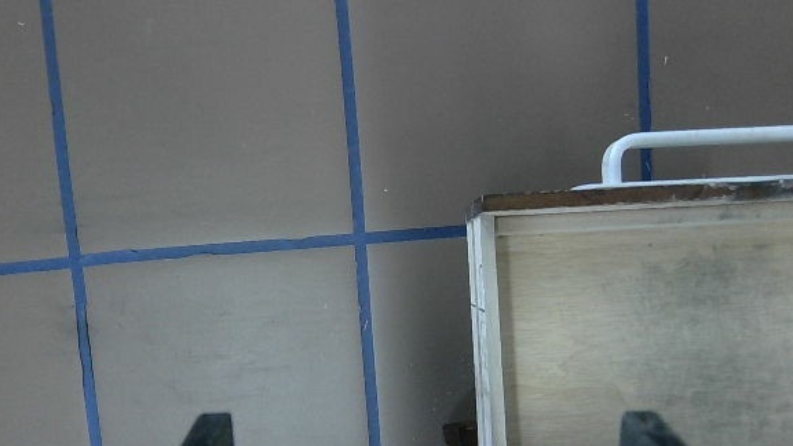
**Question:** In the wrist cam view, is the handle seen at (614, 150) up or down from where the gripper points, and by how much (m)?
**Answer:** up: 0.058 meters

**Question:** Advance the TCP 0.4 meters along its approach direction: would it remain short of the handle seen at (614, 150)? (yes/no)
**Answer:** no

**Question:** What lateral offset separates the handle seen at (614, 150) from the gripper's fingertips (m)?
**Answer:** right: 0.121 meters

